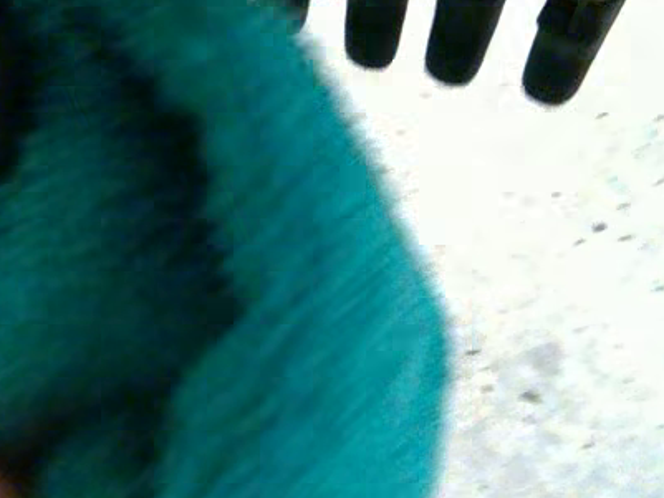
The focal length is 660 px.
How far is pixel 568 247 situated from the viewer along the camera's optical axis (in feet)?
1.733

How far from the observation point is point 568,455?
49.4cm

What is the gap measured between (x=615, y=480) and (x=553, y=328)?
0.387ft

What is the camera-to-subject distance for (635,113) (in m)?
0.553

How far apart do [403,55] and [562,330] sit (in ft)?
0.831

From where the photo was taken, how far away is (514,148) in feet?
1.788

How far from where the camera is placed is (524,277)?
0.522m

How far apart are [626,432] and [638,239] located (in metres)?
0.147

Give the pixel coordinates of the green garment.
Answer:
(229, 366)

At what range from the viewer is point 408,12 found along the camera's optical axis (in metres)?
0.565

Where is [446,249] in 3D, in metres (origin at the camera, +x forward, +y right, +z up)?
(0.526, 0.088, -0.001)

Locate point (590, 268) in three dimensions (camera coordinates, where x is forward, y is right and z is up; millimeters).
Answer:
(525, 196, -16)

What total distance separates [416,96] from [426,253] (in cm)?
13.1

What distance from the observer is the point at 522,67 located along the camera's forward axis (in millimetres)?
559

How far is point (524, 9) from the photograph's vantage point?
0.569 m
